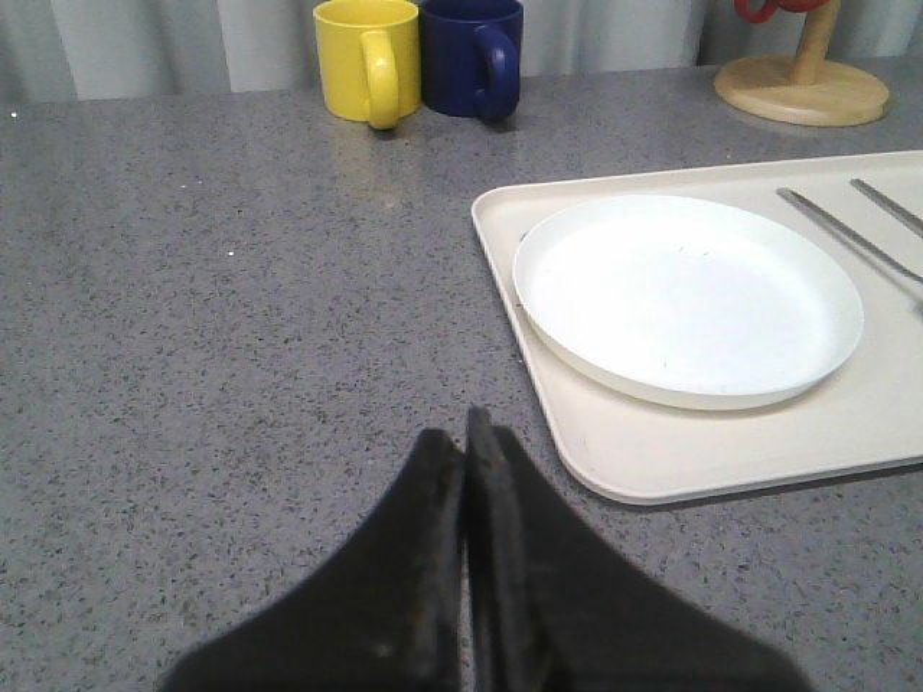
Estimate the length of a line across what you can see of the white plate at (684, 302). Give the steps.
True span ≈ 18.1 cm
Edges: (514, 264), (856, 340)
Span in pixels = sqrt((856 - 514)^2 + (340 - 264)^2) = 350 px
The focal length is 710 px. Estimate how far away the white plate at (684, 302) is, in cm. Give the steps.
Distance = focal length * true span / span in pixels = 710 * 18.1 / 350 = 36.7 cm
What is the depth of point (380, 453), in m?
0.319
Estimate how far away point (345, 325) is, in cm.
39.2
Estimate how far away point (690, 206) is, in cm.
46.3
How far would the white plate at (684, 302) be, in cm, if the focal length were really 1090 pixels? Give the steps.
Distance = focal length * true span / span in pixels = 1090 * 18.1 / 350 = 56.4 cm
